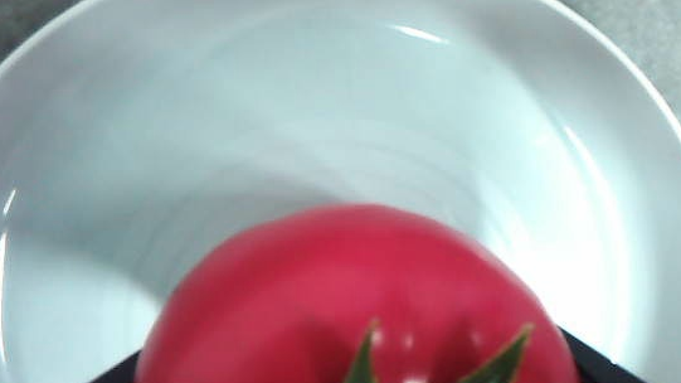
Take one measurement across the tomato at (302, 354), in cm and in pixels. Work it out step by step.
Physical span ≈ 6.5 cm
Endpoints: (141, 354), (569, 354)
Span in the image = 569 - 141 = 428 px
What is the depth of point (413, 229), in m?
0.087
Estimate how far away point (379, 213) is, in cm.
9.1
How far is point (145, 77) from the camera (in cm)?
12.3
